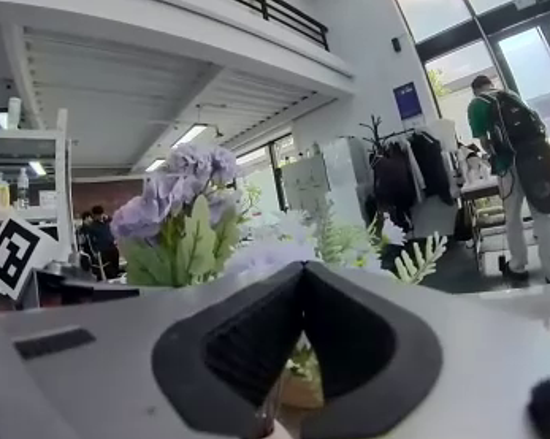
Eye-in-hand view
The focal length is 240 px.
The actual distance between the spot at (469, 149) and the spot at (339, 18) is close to 293 cm.
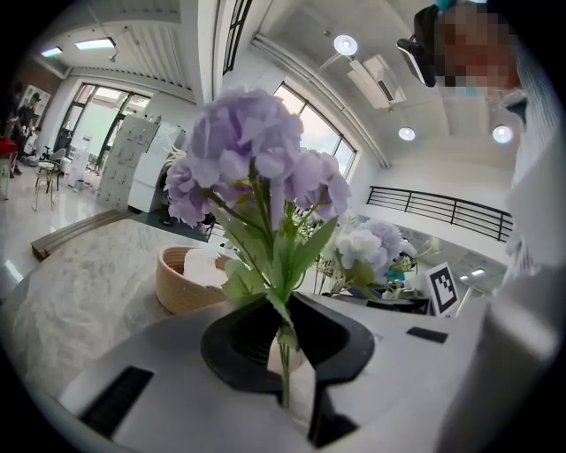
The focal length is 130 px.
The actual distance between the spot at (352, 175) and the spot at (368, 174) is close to 96 cm.
